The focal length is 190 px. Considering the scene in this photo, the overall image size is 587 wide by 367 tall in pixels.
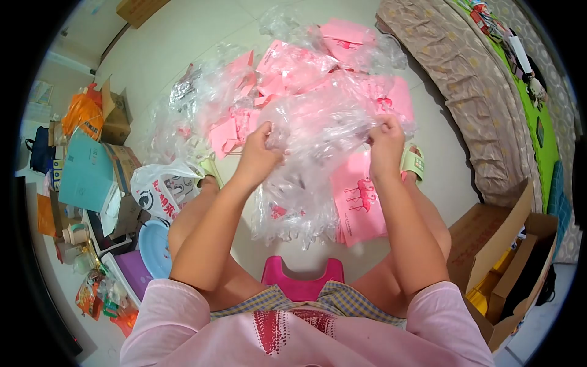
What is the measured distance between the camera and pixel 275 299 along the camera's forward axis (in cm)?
40.5

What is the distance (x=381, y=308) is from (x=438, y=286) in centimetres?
15.6

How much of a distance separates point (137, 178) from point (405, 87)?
4.255 feet

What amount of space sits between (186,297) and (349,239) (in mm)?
634

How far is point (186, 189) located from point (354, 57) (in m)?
0.94

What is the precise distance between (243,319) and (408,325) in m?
0.23

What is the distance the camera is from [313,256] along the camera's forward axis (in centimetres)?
74.9

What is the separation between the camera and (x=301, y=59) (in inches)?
23.06

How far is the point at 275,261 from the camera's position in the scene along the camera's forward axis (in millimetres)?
696

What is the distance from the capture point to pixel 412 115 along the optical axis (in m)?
0.73

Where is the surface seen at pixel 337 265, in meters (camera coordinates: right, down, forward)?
(0.142, 0.336, 0.707)

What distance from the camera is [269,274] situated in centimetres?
63.3

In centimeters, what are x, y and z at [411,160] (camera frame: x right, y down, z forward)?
(43.8, -9.3, 65.9)

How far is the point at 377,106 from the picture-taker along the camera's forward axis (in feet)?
2.30

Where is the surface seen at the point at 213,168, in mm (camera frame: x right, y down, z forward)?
(-361, -60, 699)

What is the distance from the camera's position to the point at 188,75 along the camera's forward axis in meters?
0.70

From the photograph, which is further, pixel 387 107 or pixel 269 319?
pixel 387 107

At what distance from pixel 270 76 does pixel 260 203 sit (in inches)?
18.59

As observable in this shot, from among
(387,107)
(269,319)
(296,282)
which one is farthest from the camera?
(387,107)

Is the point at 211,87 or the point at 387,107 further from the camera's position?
the point at 387,107

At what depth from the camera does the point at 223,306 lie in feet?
0.98

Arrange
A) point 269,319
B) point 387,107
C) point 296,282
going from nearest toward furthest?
point 269,319
point 296,282
point 387,107
